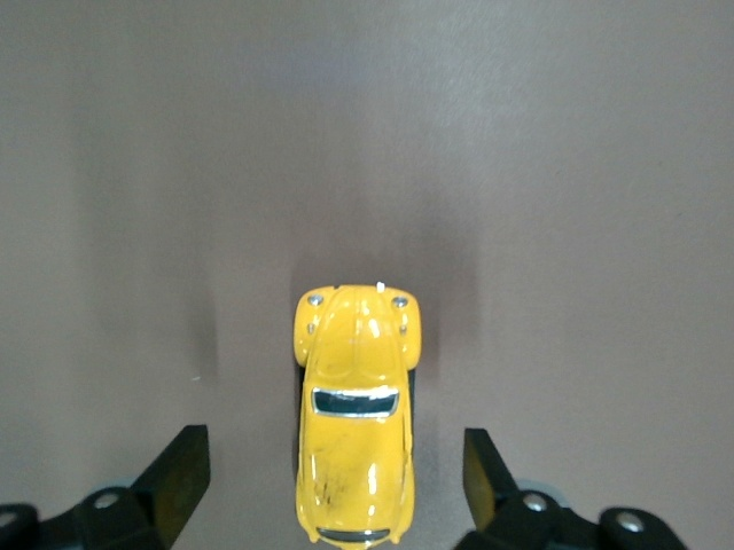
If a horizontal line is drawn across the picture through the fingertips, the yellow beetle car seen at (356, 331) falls above it.
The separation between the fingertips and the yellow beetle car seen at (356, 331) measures 0.043 meters.
